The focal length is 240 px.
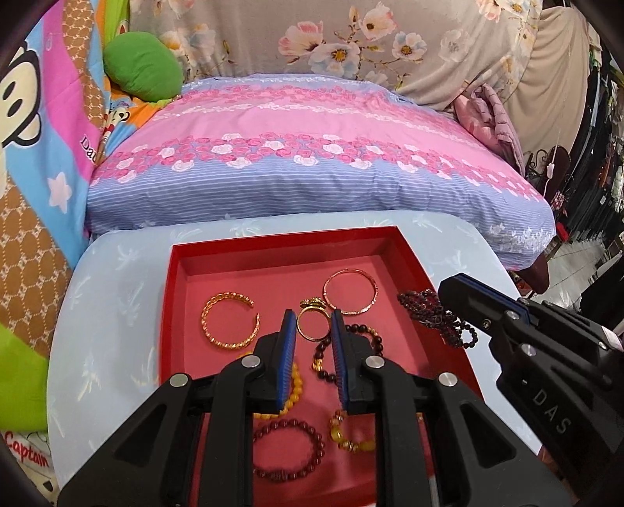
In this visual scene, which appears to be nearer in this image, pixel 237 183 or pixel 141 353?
pixel 141 353

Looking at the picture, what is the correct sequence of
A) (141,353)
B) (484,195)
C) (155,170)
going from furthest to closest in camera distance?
1. (484,195)
2. (155,170)
3. (141,353)

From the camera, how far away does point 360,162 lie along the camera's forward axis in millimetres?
382

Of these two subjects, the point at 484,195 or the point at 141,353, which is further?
the point at 484,195

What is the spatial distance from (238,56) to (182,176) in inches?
31.62

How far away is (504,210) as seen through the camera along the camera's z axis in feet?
1.376

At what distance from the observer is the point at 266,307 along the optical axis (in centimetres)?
22.8

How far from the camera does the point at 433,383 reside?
6.5cm

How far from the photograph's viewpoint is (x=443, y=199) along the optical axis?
0.392 meters

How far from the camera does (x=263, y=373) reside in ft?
0.247

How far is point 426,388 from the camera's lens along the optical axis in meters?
0.066

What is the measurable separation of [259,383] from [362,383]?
34 millimetres

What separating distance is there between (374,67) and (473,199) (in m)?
0.826

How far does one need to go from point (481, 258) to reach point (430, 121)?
2.348 feet

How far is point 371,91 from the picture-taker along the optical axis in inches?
30.78

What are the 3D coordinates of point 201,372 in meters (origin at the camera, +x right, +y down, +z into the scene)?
(-0.097, 0.104, 0.175)

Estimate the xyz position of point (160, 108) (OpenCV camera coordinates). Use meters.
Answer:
(-0.443, -0.424, 0.502)
